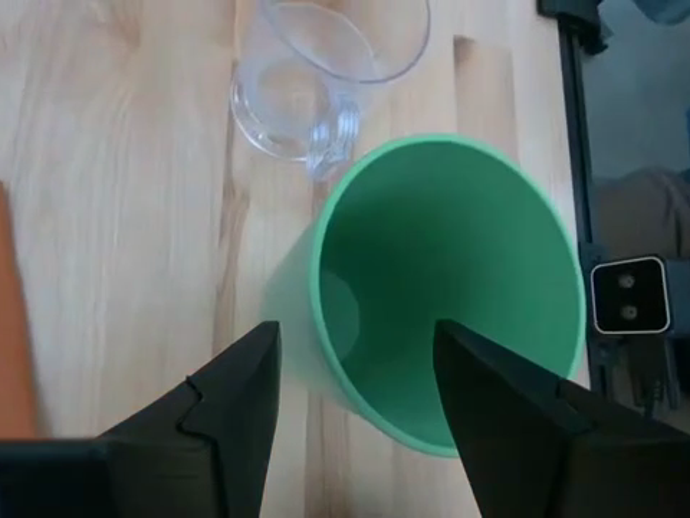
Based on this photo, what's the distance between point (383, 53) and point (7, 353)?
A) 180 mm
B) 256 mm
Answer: B) 256 mm
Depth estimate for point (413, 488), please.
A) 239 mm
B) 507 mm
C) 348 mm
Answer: A) 239 mm
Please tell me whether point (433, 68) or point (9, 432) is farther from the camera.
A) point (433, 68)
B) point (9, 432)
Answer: A) point (433, 68)
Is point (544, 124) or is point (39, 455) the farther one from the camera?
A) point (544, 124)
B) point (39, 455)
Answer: A) point (544, 124)
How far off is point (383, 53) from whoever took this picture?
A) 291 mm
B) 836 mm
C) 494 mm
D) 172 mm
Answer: A) 291 mm
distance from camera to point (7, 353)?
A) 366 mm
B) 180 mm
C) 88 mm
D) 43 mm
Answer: B) 180 mm
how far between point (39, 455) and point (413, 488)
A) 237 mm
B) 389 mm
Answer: A) 237 mm
